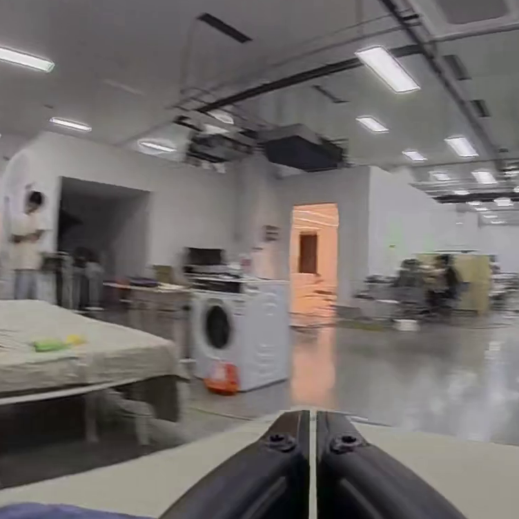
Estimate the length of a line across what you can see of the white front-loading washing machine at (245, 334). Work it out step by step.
Physical span: about 79.7 cm
Edge pixels: (192, 337), (290, 333)
Span in the image = sqrt((290 - 192)^2 + (337 - 333)^2) = 98 px
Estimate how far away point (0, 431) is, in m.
1.525
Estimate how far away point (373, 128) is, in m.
8.790
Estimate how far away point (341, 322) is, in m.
6.998
